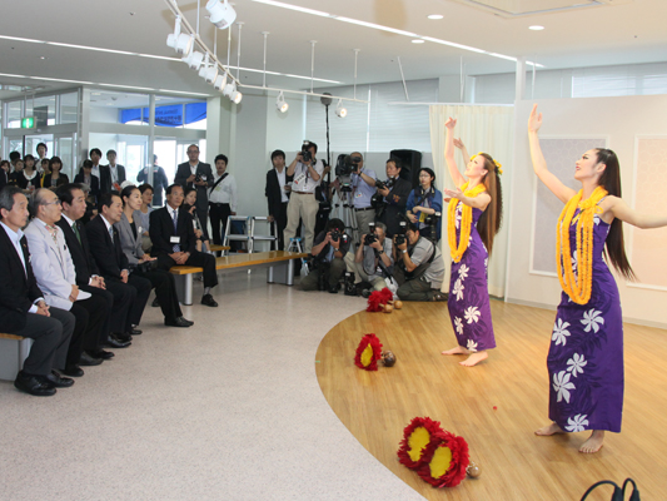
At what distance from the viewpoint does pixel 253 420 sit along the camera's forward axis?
356 cm

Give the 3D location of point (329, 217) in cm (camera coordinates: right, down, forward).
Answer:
(-6, -52, 985)

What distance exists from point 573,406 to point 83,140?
35.2ft

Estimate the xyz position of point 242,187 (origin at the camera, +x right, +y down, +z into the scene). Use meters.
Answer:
(-1.70, -1.18, 11.61)

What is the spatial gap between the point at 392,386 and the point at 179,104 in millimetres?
9825

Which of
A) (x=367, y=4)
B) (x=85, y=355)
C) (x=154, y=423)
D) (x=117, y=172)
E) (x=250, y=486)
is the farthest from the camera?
(x=117, y=172)

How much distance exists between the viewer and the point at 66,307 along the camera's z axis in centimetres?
410

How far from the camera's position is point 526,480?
9.88ft

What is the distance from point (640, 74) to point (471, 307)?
534 cm

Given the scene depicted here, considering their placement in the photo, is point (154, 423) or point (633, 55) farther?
point (633, 55)

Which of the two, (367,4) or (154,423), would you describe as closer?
(154,423)

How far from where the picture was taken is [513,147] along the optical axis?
25.2ft

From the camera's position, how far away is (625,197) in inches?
275

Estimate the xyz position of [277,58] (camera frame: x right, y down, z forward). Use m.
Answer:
(-0.75, -2.55, 8.30)

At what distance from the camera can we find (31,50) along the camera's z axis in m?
8.31

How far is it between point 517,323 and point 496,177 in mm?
2248

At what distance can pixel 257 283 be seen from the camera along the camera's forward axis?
8.41 m

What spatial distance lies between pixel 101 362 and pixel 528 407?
2.99 m

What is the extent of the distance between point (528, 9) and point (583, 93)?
399 cm

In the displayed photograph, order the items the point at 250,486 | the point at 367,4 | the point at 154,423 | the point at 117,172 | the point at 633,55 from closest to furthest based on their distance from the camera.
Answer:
the point at 250,486, the point at 154,423, the point at 367,4, the point at 633,55, the point at 117,172

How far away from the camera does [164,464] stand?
9.67 feet

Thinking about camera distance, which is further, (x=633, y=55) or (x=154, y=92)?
(x=154, y=92)

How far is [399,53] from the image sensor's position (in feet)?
25.9
